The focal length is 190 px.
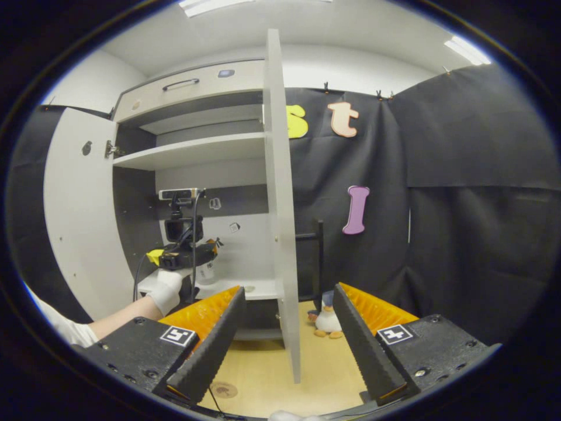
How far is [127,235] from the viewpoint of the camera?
1.441 ft

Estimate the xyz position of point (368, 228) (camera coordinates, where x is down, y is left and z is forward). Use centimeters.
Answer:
(11.2, -49.4, 96.3)

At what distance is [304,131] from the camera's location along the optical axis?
0.942 m

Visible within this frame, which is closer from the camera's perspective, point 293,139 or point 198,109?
point 198,109

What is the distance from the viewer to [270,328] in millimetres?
555

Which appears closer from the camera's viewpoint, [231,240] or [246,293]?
[246,293]

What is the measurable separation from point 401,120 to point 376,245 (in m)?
0.901

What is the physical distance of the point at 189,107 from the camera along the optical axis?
42.6 cm

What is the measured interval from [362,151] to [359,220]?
446mm

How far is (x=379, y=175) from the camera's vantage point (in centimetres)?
93.5

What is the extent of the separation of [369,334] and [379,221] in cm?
102.6

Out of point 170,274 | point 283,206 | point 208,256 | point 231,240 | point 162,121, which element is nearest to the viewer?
point 283,206

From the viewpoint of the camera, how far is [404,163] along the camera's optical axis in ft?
2.977

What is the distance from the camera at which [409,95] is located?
0.701 meters

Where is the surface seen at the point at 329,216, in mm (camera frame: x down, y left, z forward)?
(36, -262, 967)

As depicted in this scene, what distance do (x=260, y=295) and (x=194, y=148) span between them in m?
0.491

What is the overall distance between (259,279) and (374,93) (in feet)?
4.574

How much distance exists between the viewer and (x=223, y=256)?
69.7 cm

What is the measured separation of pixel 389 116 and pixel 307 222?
93.2cm

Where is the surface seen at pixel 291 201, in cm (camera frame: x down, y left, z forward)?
(-0.9, -1.0, 17.1)

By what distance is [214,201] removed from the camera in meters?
0.671

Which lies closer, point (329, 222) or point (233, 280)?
point (233, 280)

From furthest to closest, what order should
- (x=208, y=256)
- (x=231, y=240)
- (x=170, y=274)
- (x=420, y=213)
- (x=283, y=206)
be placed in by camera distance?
(x=420, y=213), (x=231, y=240), (x=208, y=256), (x=170, y=274), (x=283, y=206)
